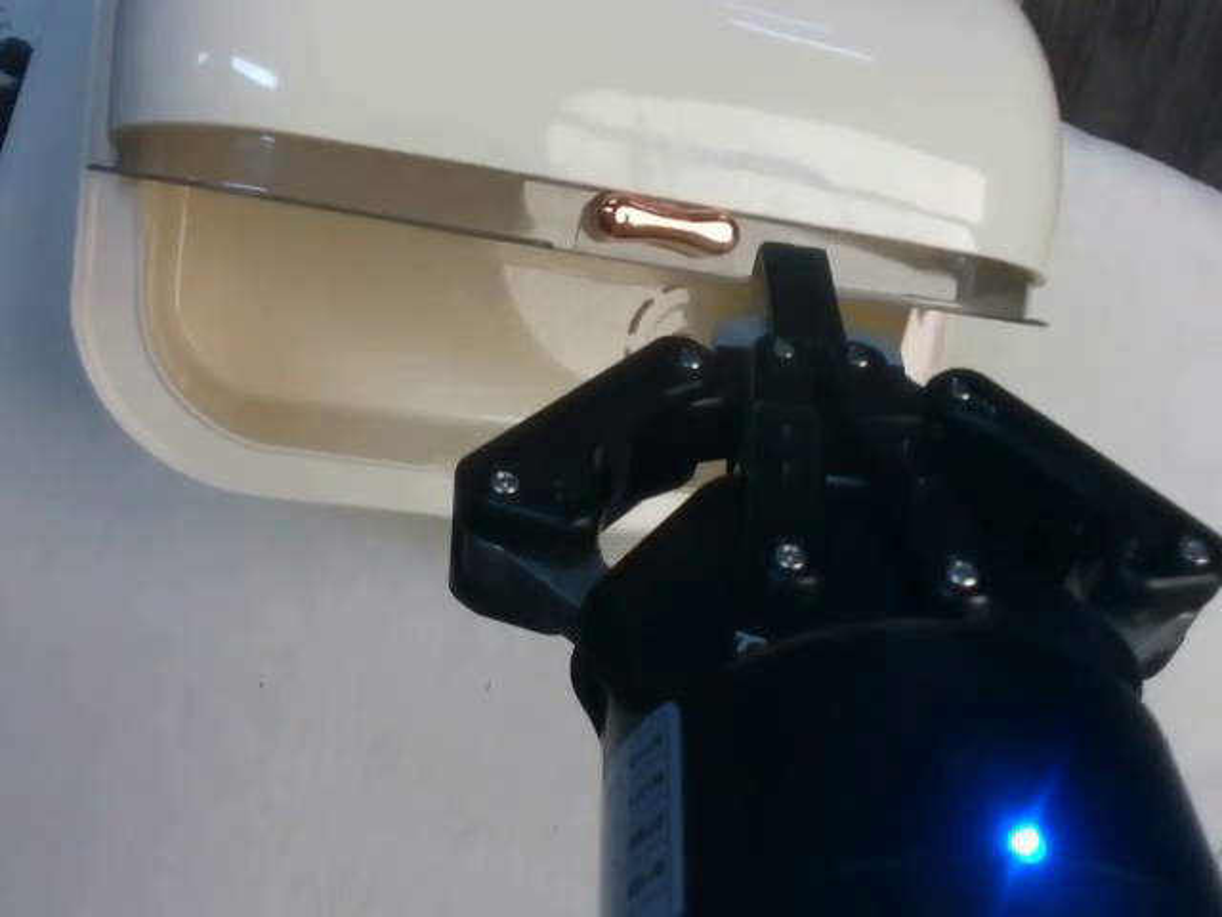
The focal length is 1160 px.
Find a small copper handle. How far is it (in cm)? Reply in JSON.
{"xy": [617, 218], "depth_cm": 33.5}
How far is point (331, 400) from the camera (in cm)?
58.1
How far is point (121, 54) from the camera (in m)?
0.328
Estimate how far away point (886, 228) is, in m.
0.362
